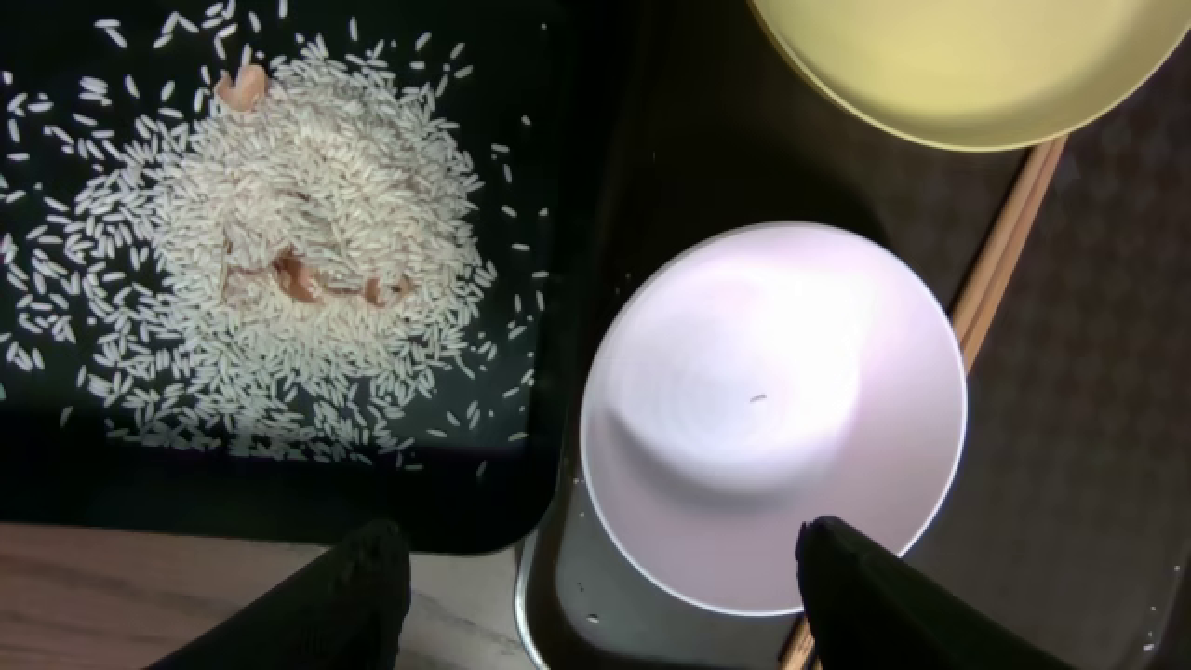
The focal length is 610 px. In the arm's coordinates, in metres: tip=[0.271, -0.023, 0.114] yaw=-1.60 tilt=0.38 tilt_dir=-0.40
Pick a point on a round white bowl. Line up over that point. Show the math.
Round white bowl: at (775, 397)
Going straight down, the gripper lands at: (549, 402)
Gap right in the image ≈ 0.083 m
Gap up in the image ≈ -0.002 m
Image right, in the arm's axes = (cos(yaw), sin(yaw)) = (cos(-1.60), sin(-1.60)) = (-0.029, -1.000)
Image up, in the arm's axes = (-sin(yaw), cos(yaw)) = (1.000, -0.029)
Move = gap right × image right + gap up × image up = 0.083 × (-0.029, -1.000) + (-0.002) × (1.000, -0.029) = (-0.004, -0.083) m
New position = tip + move = (0.271, -0.023) + (-0.004, -0.083) = (0.267, -0.106) m
Length of the move = √((-0.004)² + (-0.083)²) = 0.083 m
Lined up already (within 0.02 m)? 0.083 ≥ 0.02, so no
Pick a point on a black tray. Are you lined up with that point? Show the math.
Black tray: at (77, 481)
Going straight down, the gripper lands at: (549, 402)
Gap right in the image ≈ -0.145 m
Gap up in the image ≈ -0.022 m
Image right, in the arm's axes = (cos(yaw), sin(yaw)) = (cos(-1.60), sin(-1.60)) = (-0.029, -1.000)
Image up, in the arm's axes = (-sin(yaw), cos(yaw)) = (1.000, -0.029)
Move = gap right × image right + gap up × image up = -0.145 × (-0.029, -1.000) + (-0.022) × (1.000, -0.029) = (-0.018, 0.146) m
New position = tip + move = (0.271, -0.023) + (-0.018, 0.146) = (0.253, 0.123) m
Length of the move = √((-0.018)² + 0.146²) = 0.147 m
Lined up (within 0.02 m)? 0.147 ≥ 0.02, so no
